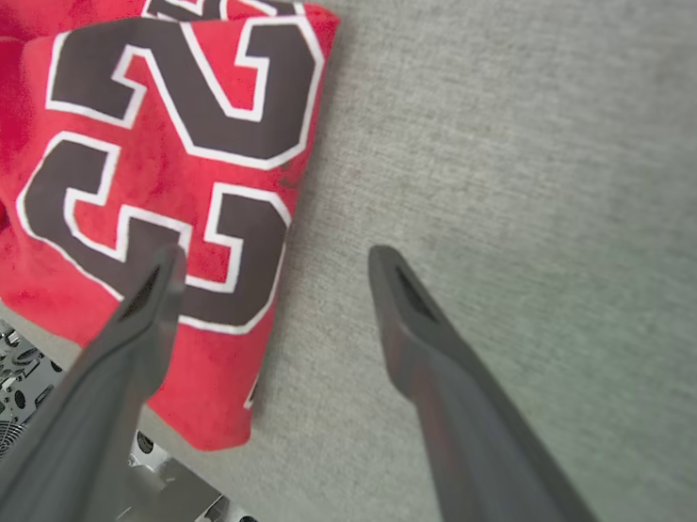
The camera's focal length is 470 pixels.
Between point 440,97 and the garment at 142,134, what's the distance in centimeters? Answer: about 8.2 cm
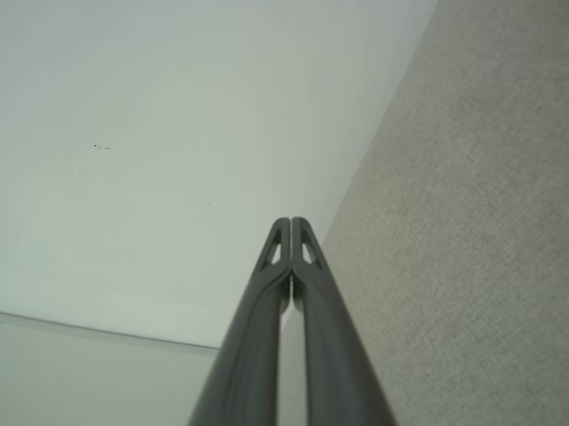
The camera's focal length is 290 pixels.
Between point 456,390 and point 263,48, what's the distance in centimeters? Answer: about 55.6 cm
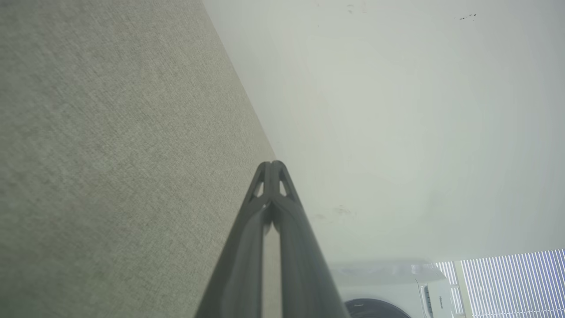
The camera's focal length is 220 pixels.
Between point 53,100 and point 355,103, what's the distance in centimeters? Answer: about 61.7 cm
